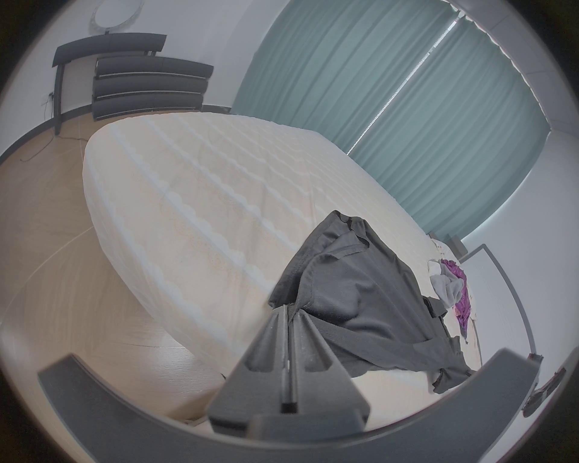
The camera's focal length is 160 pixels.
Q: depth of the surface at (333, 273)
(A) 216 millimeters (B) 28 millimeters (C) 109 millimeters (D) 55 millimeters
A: A
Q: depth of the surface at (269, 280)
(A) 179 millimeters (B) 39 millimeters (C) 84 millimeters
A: A
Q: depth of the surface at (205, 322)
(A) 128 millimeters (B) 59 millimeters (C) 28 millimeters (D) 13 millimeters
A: A
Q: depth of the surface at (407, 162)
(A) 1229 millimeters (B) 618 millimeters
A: A
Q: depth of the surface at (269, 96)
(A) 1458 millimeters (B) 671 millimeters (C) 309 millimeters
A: A
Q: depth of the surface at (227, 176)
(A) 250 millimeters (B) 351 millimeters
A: A
